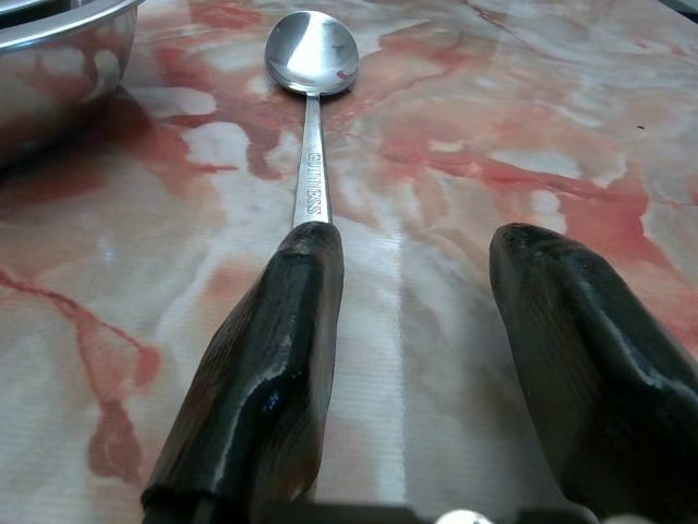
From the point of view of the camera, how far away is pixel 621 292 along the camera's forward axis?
2.54 inches

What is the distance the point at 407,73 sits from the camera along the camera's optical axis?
0.215 metres

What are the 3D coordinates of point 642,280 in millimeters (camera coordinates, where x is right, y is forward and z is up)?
(84, 123, -8)

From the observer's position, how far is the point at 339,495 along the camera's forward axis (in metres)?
0.076

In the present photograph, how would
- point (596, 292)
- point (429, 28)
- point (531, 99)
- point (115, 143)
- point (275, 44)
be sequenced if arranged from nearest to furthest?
1. point (596, 292)
2. point (115, 143)
3. point (275, 44)
4. point (531, 99)
5. point (429, 28)

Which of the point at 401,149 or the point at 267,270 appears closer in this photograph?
the point at 267,270

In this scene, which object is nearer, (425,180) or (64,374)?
(64,374)

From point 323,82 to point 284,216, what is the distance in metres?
0.073

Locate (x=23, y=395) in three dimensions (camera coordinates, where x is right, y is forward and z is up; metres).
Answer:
(-0.062, 0.085, -0.028)

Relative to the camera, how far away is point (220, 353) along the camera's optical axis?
64 mm

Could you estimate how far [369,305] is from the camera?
0.108 meters

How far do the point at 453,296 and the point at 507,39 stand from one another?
229 millimetres

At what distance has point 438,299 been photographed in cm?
11.1

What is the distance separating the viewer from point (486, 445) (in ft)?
0.278

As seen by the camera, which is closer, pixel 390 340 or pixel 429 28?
pixel 390 340

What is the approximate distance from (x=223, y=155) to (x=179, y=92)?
49mm

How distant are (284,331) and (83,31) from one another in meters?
0.104

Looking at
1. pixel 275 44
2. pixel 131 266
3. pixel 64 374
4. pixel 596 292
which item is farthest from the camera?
pixel 275 44

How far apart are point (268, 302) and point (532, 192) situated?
0.115 meters

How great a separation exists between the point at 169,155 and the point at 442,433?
11.8 cm

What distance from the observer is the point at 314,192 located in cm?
13.3

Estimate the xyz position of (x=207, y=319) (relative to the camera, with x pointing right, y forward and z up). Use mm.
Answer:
(-32, 100, -15)

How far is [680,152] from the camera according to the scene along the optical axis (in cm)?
18.3
